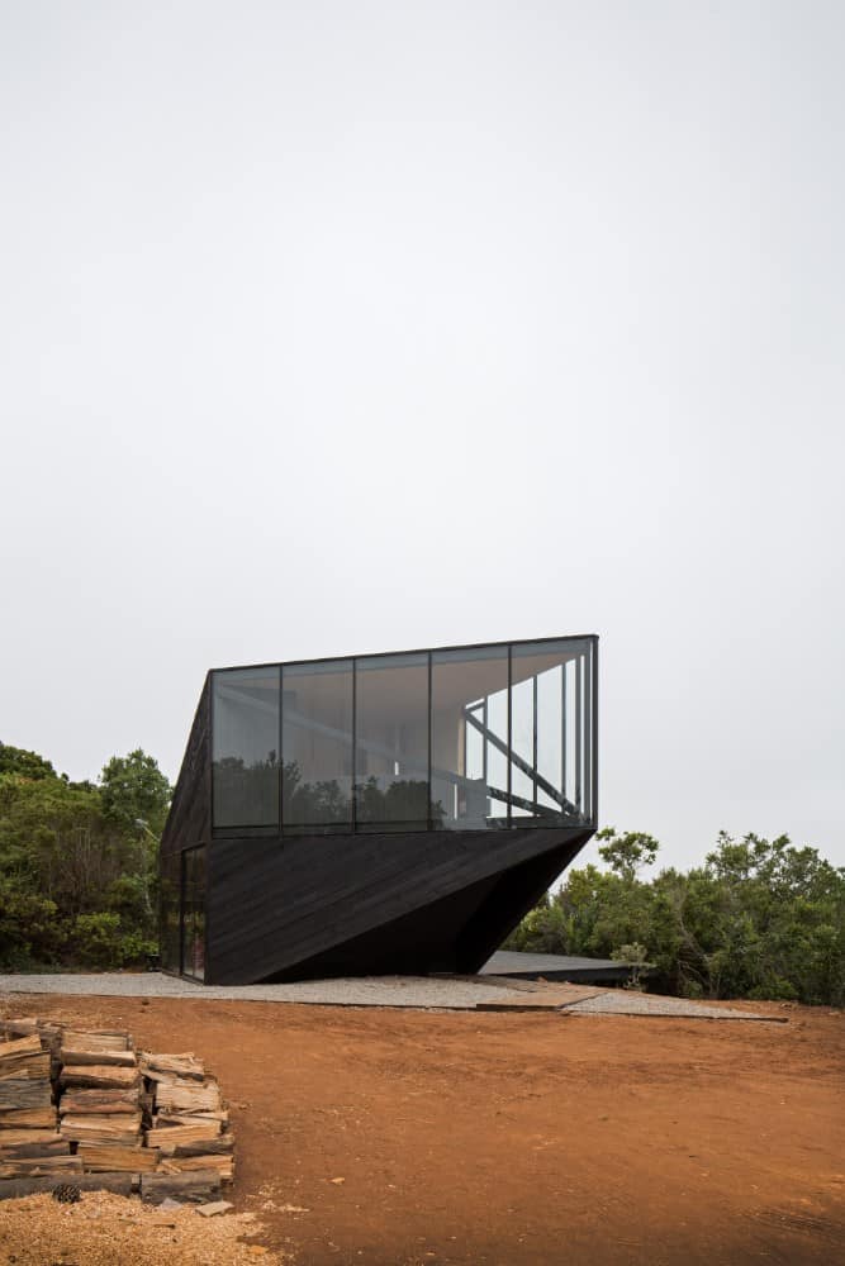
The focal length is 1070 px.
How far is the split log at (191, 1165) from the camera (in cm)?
510.5
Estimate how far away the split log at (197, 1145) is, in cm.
523.8
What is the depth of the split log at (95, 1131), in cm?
511.7
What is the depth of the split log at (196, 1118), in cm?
548.0
